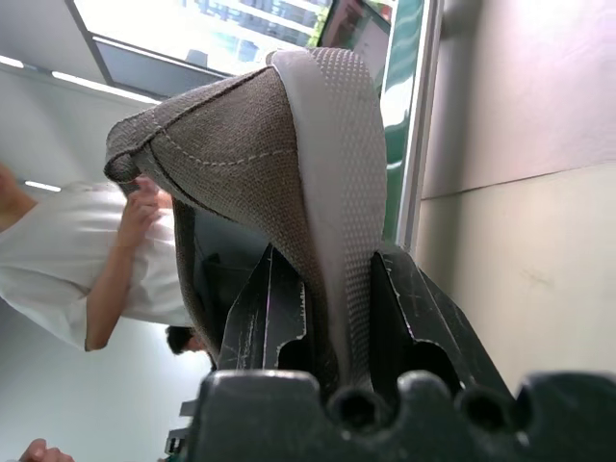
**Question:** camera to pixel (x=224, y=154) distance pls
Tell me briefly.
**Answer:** The estimated depth of pixel (x=224, y=154) from the camera is 7.7 cm.

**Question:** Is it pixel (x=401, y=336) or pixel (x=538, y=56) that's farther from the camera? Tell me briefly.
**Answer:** Of pixel (x=401, y=336) and pixel (x=538, y=56), the one sitting further away is pixel (x=538, y=56).

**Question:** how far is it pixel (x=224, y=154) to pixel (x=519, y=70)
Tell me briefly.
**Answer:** The estimated distance from pixel (x=519, y=70) to pixel (x=224, y=154) is 34.8 cm.

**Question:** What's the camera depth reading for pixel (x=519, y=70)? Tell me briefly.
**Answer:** The distance from the camera to pixel (x=519, y=70) is 32.9 cm.

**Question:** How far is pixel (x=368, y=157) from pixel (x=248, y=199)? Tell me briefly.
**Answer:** The estimated distance from pixel (x=248, y=199) to pixel (x=368, y=157) is 2.7 cm.

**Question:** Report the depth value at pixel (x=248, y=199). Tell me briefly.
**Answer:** Looking through the camera, pixel (x=248, y=199) is about 7.4 cm away.

